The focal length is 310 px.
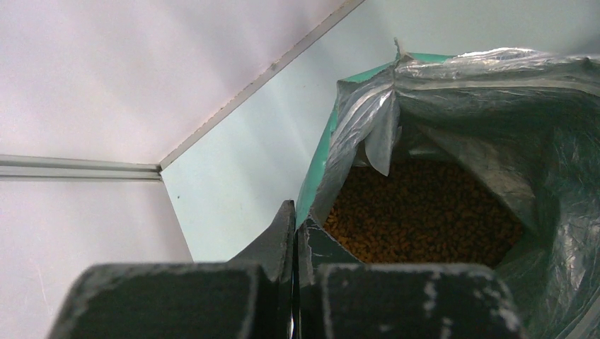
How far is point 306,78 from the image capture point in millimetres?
528

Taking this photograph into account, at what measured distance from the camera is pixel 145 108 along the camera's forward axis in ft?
1.705

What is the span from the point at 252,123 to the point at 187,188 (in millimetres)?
207

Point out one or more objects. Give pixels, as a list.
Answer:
- pet food [424,212]

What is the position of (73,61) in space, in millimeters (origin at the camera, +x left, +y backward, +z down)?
(291, -383, -139)

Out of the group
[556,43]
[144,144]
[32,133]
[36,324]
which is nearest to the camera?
[556,43]

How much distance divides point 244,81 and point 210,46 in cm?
12.1

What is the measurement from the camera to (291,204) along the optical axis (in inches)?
5.34

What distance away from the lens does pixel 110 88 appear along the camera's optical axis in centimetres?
44.8

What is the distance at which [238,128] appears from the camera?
1.934ft

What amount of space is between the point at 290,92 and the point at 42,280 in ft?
1.581

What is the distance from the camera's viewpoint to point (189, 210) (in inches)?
25.23

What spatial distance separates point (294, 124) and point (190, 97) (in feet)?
0.646

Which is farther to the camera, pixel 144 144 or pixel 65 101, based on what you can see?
pixel 144 144

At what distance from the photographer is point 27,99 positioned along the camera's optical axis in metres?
0.401

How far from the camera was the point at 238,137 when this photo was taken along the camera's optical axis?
23.18 inches

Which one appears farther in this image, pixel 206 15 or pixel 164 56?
pixel 164 56

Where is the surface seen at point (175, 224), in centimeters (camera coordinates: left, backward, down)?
(27.7, -66.2, 11.8)
